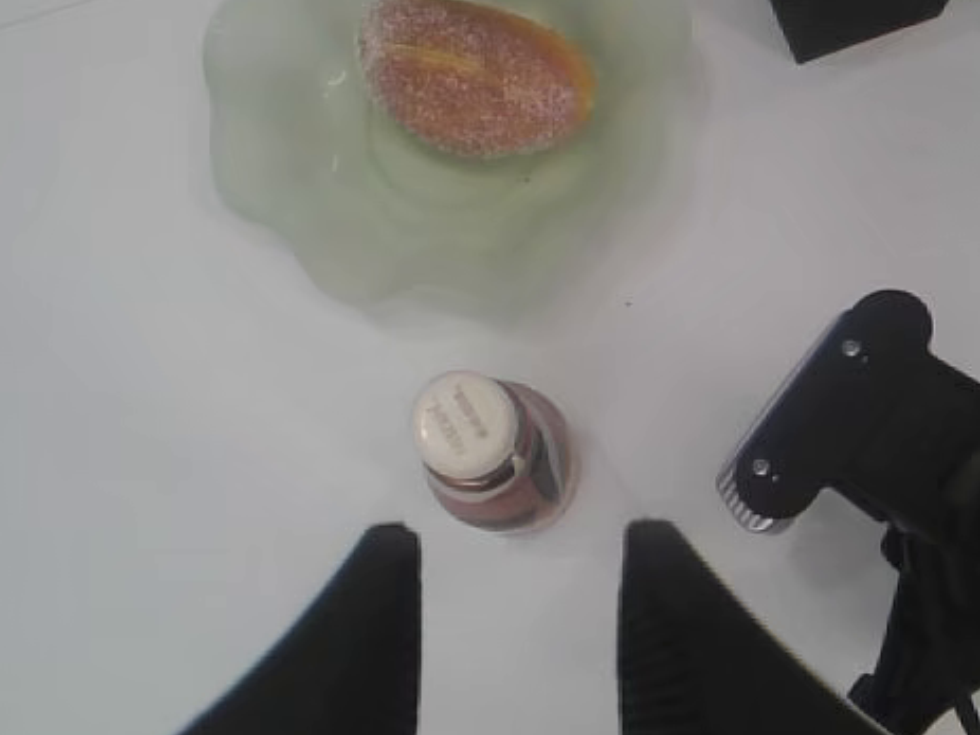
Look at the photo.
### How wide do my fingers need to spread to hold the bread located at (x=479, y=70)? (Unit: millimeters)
66 mm, roughly.

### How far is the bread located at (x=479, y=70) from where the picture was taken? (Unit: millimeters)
Close to 448 mm.

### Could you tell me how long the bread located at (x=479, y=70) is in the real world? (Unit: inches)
I'd put the bread located at (x=479, y=70) at 4 in.

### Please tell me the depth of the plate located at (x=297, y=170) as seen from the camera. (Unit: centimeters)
48 cm from the camera.

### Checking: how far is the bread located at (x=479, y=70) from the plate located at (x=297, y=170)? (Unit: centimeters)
Around 10 cm, point to point.

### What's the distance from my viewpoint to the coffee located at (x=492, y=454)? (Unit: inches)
It's 12 in away.

